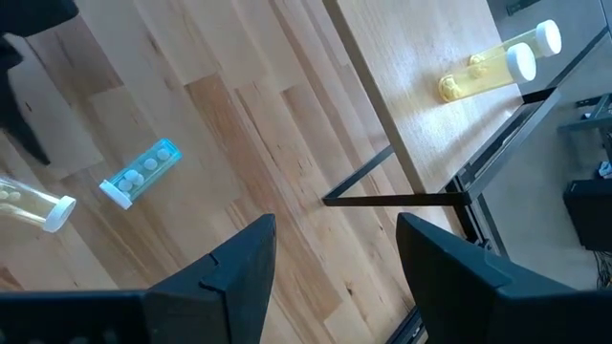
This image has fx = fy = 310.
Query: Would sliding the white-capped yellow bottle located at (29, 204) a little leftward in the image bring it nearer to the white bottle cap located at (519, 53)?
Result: no
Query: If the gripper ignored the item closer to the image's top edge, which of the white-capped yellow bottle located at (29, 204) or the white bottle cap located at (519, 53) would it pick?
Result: the white-capped yellow bottle
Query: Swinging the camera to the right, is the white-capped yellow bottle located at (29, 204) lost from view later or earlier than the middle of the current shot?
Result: earlier
